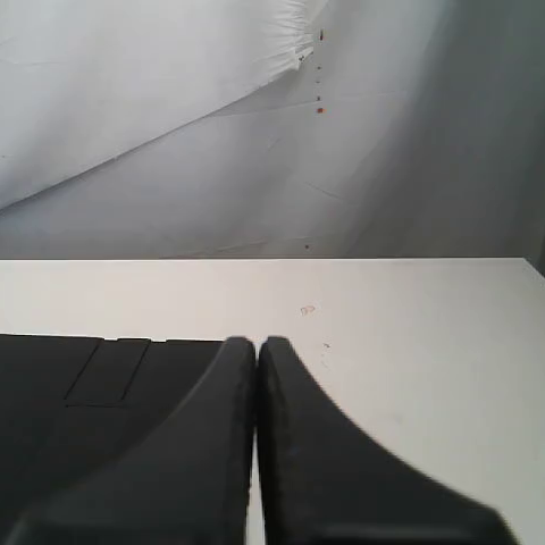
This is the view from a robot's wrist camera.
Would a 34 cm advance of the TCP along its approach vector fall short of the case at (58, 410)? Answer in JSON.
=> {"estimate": false}
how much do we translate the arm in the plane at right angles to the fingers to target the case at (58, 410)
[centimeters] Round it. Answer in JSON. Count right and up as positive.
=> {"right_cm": -12, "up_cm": -15}
